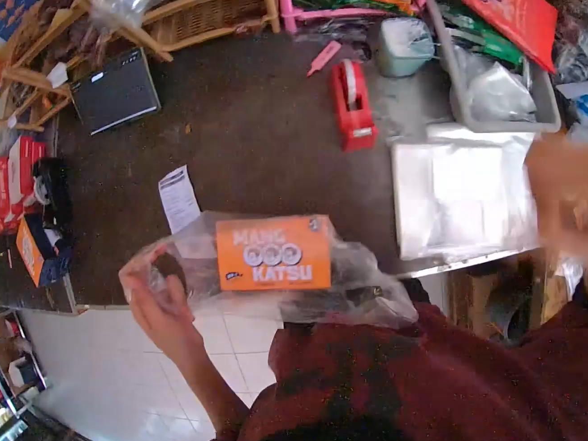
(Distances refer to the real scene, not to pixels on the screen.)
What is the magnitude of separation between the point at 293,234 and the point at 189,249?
0.870 ft

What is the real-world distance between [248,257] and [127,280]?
0.217 meters

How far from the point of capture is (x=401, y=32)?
0.399 m

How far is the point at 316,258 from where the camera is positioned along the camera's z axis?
0.406m

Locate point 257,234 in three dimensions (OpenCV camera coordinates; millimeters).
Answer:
(-57, 22, 420)

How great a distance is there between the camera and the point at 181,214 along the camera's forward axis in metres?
0.539

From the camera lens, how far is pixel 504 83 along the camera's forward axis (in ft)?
1.240

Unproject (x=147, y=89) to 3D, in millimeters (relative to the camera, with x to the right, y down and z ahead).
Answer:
(-332, -277, 490)

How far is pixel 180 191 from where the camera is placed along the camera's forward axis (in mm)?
547

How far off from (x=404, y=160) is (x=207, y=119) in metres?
0.425

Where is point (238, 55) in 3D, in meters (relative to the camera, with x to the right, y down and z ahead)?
(-0.142, -0.365, 0.531)

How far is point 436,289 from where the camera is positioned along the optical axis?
136.5 cm

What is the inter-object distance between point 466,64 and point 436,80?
0.302 ft

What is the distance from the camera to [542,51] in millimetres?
332

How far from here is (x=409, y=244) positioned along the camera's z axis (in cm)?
49.4

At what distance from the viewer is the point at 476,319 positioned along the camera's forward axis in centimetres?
112.7
